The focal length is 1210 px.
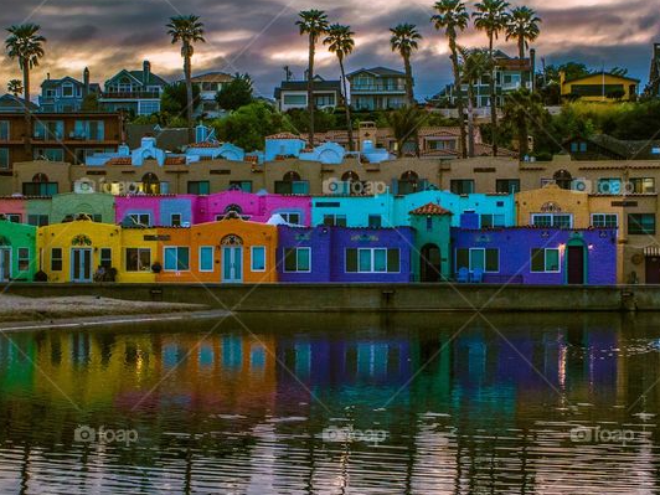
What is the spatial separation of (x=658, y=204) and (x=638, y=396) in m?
40.9

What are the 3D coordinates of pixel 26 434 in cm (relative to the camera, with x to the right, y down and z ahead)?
(-778, 480, 3116)

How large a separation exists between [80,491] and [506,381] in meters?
21.2

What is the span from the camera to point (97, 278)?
76.2 metres

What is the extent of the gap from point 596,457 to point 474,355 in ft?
73.6

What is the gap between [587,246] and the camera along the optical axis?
246 feet

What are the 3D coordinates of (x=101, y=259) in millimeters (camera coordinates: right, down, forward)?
(-14697, 795, 77678)

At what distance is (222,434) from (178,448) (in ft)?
7.10

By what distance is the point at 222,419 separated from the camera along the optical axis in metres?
33.6

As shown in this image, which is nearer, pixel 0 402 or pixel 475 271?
pixel 0 402

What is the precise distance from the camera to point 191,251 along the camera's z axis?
77.2 meters

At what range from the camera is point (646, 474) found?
26.1m

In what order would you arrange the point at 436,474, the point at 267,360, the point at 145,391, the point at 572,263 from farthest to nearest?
the point at 572,263
the point at 267,360
the point at 145,391
the point at 436,474

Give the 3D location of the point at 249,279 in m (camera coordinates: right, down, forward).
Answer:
(-5.04, 2.03, 76.28)

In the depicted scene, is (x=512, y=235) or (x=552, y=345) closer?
(x=552, y=345)

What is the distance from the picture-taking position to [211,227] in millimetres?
76558

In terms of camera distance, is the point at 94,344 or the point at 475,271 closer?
the point at 94,344

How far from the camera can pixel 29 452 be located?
2880 cm

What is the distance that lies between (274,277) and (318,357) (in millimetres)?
26646

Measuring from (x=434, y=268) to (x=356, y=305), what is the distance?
7258 mm

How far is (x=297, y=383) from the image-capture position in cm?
4187

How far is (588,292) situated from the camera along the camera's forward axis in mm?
70476

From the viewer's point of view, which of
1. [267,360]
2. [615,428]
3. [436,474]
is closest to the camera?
[436,474]
